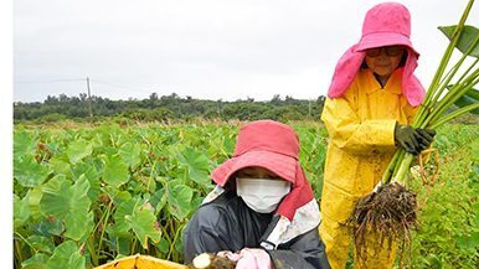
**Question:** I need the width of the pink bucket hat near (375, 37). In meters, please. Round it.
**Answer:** Approx. 0.30 m

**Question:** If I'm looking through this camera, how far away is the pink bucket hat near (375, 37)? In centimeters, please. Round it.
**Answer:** Approx. 173 cm

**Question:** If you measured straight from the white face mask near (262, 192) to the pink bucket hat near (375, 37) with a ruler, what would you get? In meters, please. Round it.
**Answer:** Approx. 0.75 m

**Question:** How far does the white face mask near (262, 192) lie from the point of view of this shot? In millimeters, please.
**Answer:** Approx. 1367 mm

